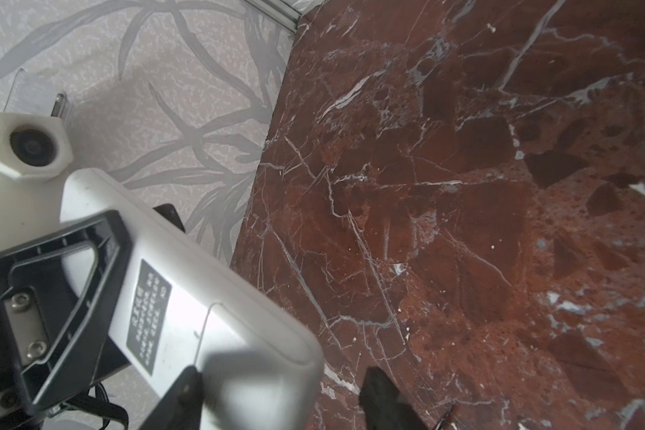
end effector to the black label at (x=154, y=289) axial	2.0 cm
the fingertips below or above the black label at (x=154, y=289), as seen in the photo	below
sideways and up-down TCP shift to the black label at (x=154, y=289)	left by 4.1 cm; up by 1.6 cm
